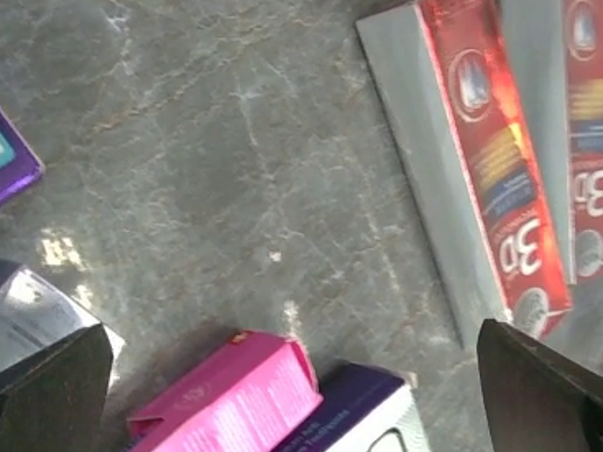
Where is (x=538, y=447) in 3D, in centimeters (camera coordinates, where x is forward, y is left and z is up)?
(11.0, -4.1, -3.9)

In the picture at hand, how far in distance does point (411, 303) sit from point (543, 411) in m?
0.241

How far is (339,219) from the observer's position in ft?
1.040

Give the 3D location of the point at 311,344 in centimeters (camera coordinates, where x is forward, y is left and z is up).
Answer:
(30.7, -0.5, -5.7)

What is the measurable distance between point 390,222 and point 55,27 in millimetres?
184

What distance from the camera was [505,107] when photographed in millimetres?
333

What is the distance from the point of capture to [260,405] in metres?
0.244

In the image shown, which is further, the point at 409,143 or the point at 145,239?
the point at 409,143

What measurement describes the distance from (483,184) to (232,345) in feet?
0.494

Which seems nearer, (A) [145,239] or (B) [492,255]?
(A) [145,239]

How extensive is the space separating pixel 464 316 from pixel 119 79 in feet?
0.724

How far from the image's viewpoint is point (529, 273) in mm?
352

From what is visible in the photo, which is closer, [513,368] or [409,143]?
[513,368]

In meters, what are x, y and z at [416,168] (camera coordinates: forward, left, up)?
(0.334, -0.059, 0.029)

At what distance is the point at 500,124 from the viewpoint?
0.332 metres

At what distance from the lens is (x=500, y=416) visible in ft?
0.431

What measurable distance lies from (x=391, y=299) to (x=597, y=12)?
211 mm

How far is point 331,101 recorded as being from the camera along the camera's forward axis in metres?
0.314

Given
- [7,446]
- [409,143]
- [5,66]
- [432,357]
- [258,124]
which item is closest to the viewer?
[7,446]

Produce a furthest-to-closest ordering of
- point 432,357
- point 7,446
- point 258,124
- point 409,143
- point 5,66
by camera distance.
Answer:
point 432,357 > point 409,143 > point 258,124 > point 5,66 > point 7,446

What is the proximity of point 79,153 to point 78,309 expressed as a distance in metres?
0.067

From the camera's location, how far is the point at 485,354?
0.468 feet

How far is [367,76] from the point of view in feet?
1.078
